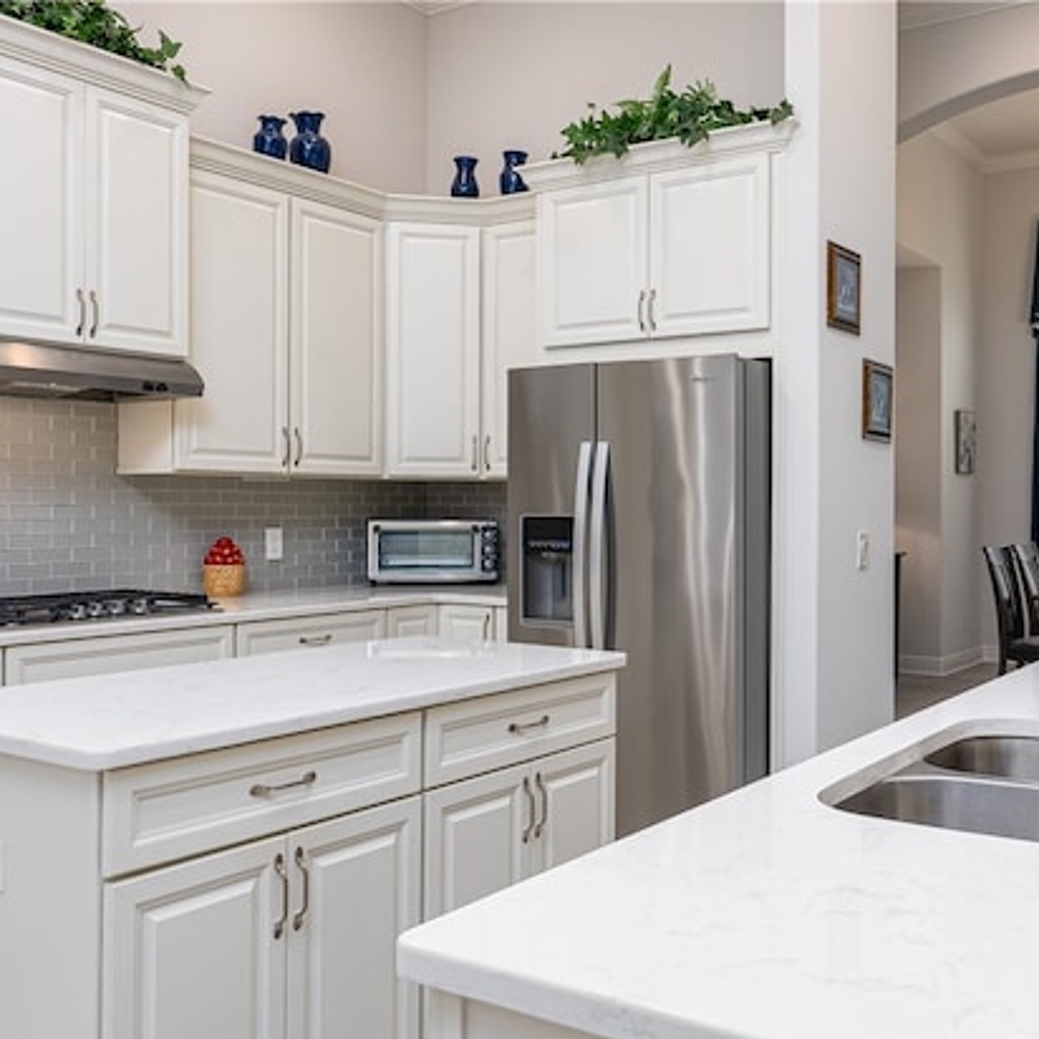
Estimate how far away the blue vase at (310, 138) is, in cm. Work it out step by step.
Opposite edges: (310, 110), (310, 169)
Real size ≈ 23.1 cm
Size in the image = 169 − 110 = 59 px
Focal length ≈ 1180 px
Depth = focal length × real size ÷ size in the image = 1180 × 23.1 ÷ 59 = 462.0 cm
